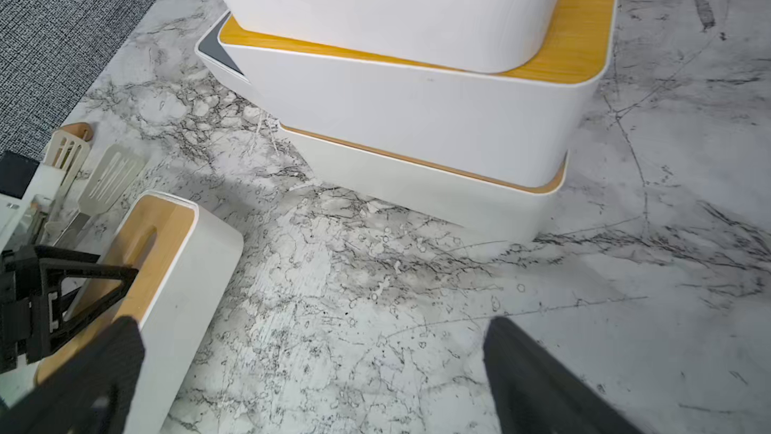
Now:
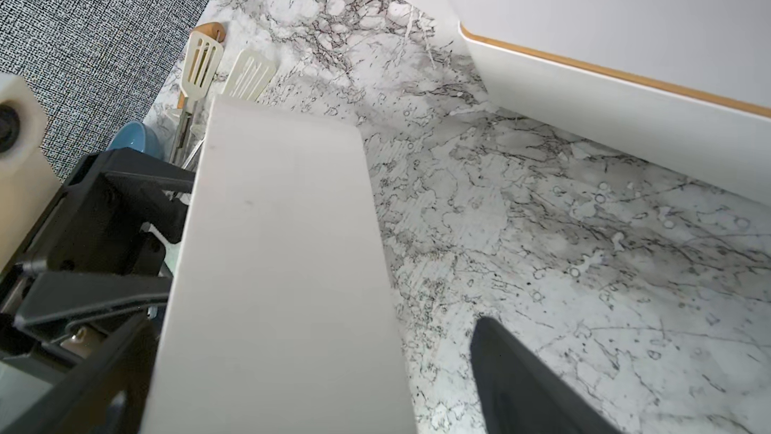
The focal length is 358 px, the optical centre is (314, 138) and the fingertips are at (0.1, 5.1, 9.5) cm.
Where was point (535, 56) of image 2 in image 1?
[333, 142]
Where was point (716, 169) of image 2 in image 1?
[435, 207]
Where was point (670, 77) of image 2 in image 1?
[402, 151]
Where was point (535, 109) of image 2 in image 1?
[343, 180]
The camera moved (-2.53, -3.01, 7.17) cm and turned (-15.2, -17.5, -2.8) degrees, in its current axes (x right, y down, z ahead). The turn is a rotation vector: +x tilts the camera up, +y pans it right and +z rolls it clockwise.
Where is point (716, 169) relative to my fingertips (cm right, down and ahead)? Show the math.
Match in image 1: (435, 207)
Lens distortion: small
Corrected for the turn = (435, 207) rotated by (15.2, 17.5, 2.8) degrees = (570, 124)
Shift in x = 570 − 716 = -146 px
Pixels from centre = 570 − 314 = 256 px
Depth = (focal length × move right − pixels from centre × move ahead) ÷ shift = (358 × (-2.53) − 256 × 7.17) ÷ (-146) = (-905.74 − 1835.52) ÷ (-146) = -2741.26 ÷ (-146) = 18.8 cm
Right of the camera = (x − centre x) × depth ÷ focal length = (716 − 314) × 18.8 ÷ 358 = 21.1 cm
Down from the camera = (y − centre y) × depth ÷ focal length = (169 − 138) × 18.8 ÷ 358 = 1.6 cm
Offset = (right, down, depth) − fingertips = (21.1, 1.6, 18.8) − (0.1, 5.1, 9.5) = (21.0, -3.5, 9.3) cm
Between the fingers? no
